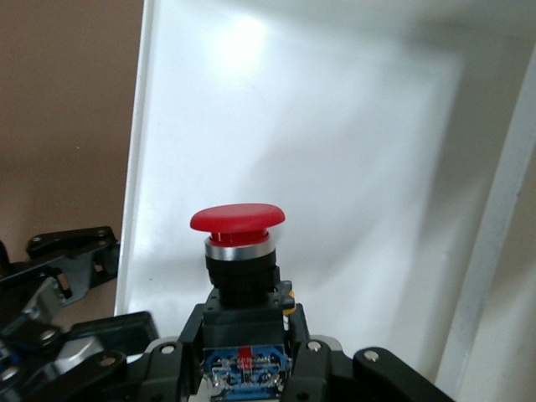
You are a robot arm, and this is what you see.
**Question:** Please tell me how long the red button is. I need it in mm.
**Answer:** around 38 mm

